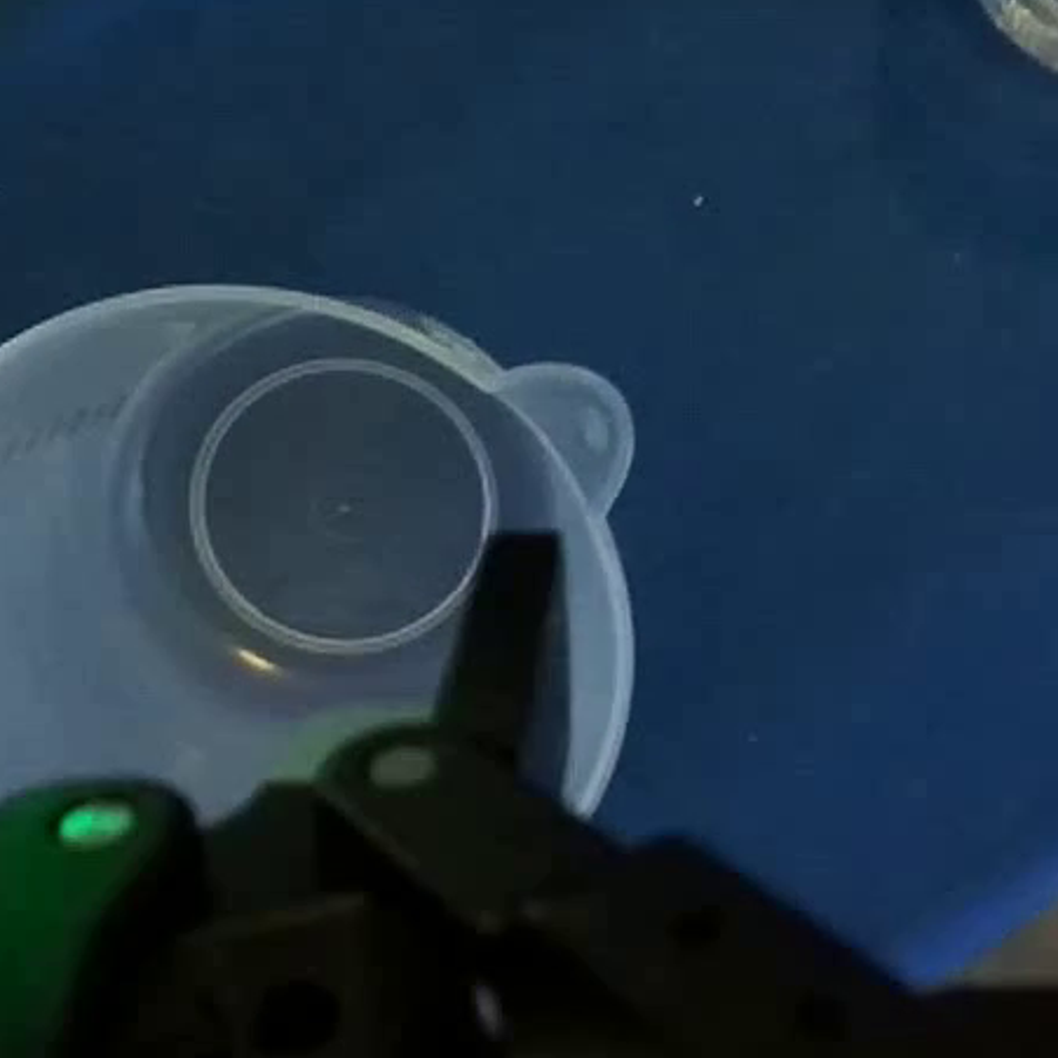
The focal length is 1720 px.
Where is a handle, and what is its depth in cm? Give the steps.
Position in the image: (571, 404)
Endpoints: (534, 364), (628, 475)
Size in the image = √((628 − 534)² + (475 − 364)²) = 145 px
Real size ≈ 3.6 cm
Distance from the camera = focal length × real size ÷ size in the image = 1720 × 3.6 ÷ 145 = 42.7 cm
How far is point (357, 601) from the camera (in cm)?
42.1
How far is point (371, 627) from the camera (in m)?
0.42
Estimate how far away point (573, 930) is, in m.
0.09
